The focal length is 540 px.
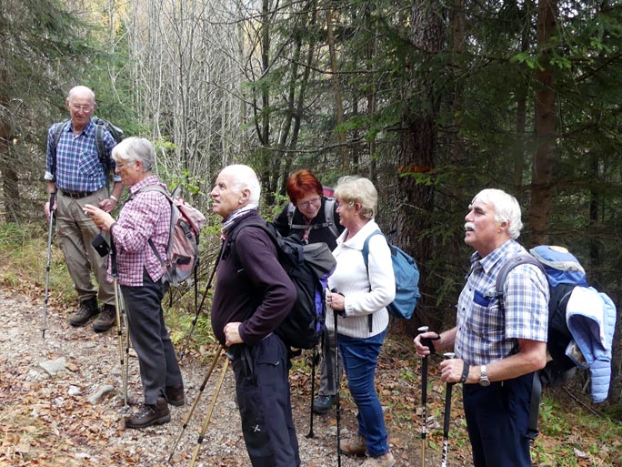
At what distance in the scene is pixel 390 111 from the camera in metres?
6.20

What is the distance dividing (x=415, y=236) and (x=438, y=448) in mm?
2936

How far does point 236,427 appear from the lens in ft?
16.0

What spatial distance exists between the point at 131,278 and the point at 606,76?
4.79 metres

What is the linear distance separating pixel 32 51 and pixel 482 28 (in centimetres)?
839

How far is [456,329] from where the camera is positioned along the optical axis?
132 inches

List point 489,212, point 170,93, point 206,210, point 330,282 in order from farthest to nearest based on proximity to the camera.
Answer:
point 170,93, point 206,210, point 330,282, point 489,212

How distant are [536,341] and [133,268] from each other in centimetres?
309

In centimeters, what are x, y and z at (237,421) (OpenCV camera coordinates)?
(-70, 179, 499)

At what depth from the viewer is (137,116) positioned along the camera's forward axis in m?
12.1

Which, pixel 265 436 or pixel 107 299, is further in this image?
pixel 107 299

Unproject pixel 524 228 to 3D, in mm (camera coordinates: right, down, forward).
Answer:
(2548, -55, 6526)

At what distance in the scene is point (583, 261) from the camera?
25.1 ft

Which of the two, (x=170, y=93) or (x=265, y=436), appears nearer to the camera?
(x=265, y=436)

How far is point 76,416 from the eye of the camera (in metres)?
4.75

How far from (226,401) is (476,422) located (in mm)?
2865

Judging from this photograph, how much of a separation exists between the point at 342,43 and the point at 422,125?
12.7 ft

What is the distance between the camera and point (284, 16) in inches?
445

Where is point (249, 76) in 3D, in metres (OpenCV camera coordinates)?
(-1.41, -3.57, 12.46)

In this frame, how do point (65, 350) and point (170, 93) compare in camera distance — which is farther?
point (170, 93)

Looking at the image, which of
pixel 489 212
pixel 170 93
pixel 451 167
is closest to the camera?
pixel 489 212

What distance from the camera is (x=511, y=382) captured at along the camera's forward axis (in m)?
3.01

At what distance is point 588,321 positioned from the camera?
2.73 m
